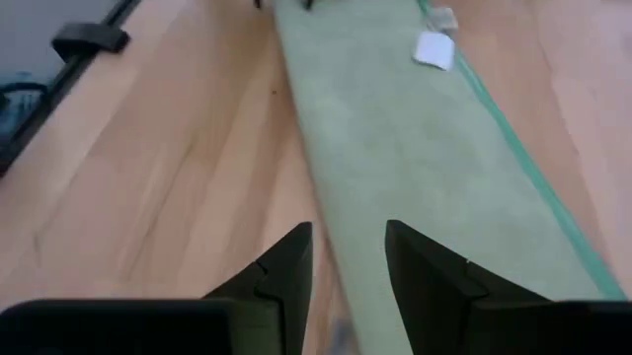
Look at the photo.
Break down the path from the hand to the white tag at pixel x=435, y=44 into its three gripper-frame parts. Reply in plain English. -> 4.2 in to the right, 2.7 in up and 9.8 in forward, gripper frame.
